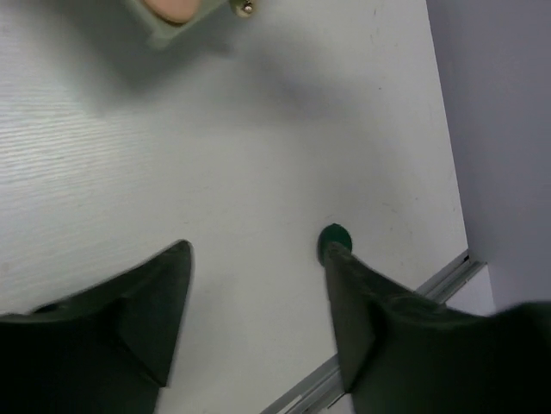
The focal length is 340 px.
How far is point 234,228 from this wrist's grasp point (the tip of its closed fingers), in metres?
0.167

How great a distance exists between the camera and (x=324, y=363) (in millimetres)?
379

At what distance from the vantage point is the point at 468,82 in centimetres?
60.3

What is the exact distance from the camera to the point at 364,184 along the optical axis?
437mm

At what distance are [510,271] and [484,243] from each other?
2.61 inches

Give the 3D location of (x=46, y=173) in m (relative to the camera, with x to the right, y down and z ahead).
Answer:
(-0.149, -0.024, 0.225)

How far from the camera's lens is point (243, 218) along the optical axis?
320mm

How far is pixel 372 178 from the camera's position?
0.449 meters

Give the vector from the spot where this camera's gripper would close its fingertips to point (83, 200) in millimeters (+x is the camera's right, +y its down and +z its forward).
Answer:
(-126, -24, 88)

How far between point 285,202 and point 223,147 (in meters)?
0.088

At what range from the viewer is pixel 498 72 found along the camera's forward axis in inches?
22.35

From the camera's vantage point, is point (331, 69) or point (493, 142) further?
point (493, 142)

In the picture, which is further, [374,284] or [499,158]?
[499,158]

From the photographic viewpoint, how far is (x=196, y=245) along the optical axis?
29.1cm

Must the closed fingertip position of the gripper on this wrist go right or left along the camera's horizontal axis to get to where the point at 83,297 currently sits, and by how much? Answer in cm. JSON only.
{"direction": "left", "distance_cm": 4.1}

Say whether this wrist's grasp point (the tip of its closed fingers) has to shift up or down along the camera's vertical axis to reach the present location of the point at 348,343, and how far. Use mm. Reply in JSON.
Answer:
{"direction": "down", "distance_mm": 24}

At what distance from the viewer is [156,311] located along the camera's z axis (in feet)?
0.341

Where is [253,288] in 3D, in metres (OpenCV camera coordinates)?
(-0.015, 0.075, 0.324)

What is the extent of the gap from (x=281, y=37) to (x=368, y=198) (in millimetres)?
222

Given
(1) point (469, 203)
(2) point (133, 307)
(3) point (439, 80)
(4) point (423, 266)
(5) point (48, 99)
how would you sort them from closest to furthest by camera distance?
(2) point (133, 307) → (5) point (48, 99) → (4) point (423, 266) → (3) point (439, 80) → (1) point (469, 203)

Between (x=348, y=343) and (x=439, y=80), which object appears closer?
(x=348, y=343)

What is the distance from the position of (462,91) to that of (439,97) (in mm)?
70

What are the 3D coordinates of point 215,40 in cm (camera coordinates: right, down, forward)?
(-4.9, -15.6, 31.0)

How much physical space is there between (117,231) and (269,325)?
0.561 ft

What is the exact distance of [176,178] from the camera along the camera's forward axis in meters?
0.282

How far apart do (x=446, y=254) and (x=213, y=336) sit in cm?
44.5

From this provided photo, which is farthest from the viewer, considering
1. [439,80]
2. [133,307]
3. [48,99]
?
[439,80]
